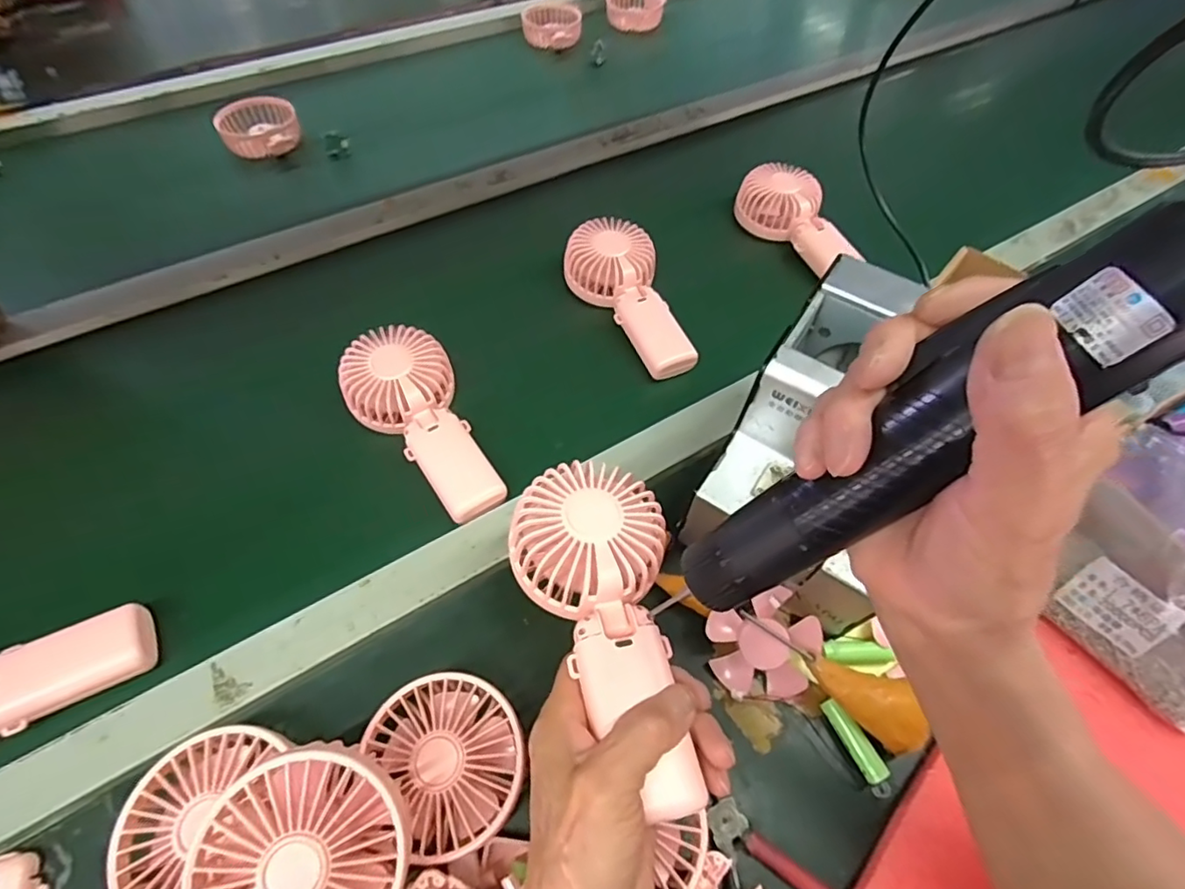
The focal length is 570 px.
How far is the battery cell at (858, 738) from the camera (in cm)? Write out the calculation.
Edges: (829, 699), (882, 782)
Physical size ≈ 6.1 cm
Size in pixels = sqrt((882 - 829)^2 + (782 - 699)^2) = 98 px
Distance from the camera = focal length * physical size / size in pixels = 570 * 6.1 / 98 = 35.5 cm
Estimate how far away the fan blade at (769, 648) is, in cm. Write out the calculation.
Edges: (706, 635), (823, 635)
Physical size ≈ 7.7 cm
Size in pixels = 823 - 706 = 117 px
Distance from the camera = focal length * physical size / size in pixels = 570 * 7.7 / 117 = 37.5 cm
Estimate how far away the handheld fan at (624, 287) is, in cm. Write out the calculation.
Edges: (593, 218), (659, 380)
Physical size ≈ 16.6 cm
Size in pixels = sqrt((659 - 593)^2 + (380 - 218)^2) = 175 px
Distance from the camera = focal length * physical size / size in pixels = 570 * 16.6 / 175 = 54.1 cm
